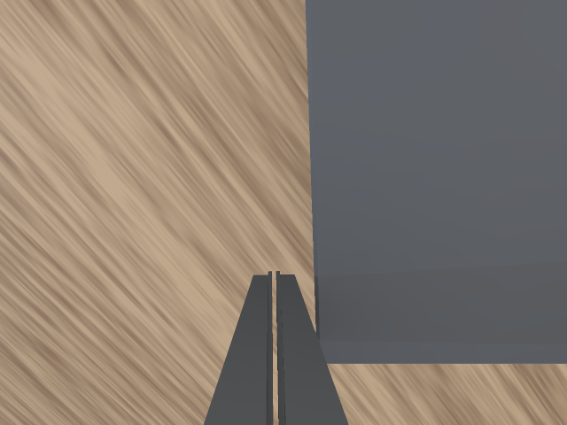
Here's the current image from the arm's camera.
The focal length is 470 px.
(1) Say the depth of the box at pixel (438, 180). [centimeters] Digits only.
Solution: 8
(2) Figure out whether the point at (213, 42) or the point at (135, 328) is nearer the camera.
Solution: point at (213, 42)
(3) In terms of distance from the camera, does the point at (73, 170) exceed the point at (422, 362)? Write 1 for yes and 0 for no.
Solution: 1
